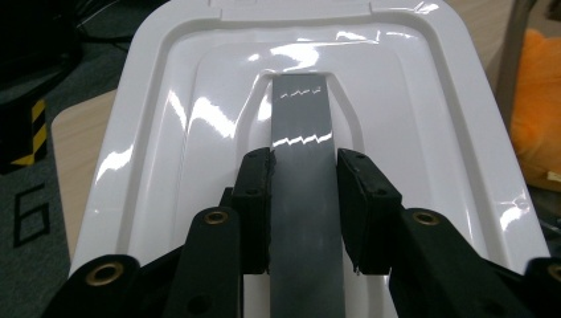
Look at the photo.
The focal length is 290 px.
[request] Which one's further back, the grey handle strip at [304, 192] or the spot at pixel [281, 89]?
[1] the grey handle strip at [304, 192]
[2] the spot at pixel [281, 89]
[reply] 2
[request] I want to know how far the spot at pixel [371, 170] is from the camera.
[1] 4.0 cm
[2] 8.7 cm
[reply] 2
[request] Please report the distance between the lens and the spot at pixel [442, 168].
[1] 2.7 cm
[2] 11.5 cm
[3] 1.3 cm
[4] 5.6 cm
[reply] 2
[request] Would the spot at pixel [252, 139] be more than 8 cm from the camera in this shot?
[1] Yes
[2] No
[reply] 1
